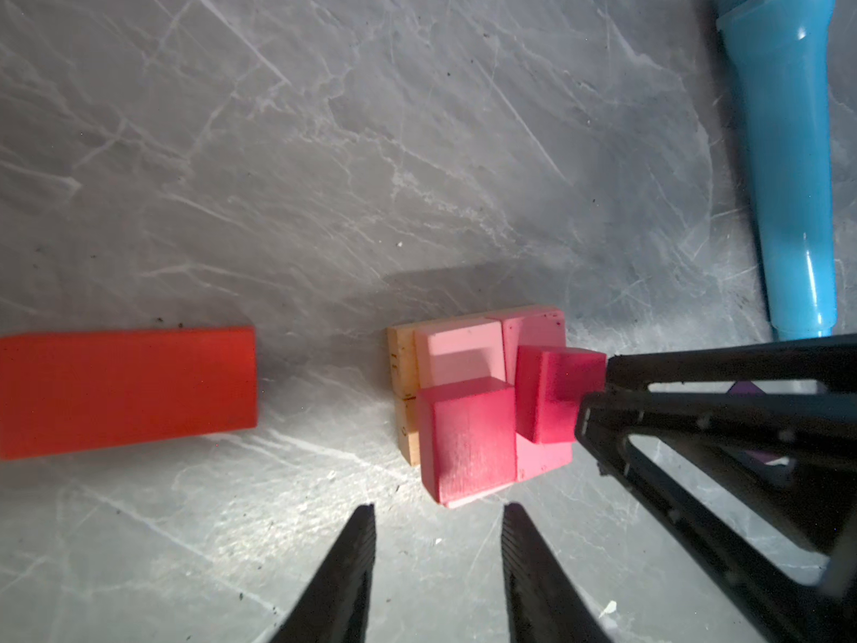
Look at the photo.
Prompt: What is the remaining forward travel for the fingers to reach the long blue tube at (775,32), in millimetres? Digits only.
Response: 164

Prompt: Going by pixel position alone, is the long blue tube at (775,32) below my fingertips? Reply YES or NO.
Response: NO.

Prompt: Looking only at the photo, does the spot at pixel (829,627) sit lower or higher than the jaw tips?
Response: Lower.

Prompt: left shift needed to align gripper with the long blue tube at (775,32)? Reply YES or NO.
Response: NO.

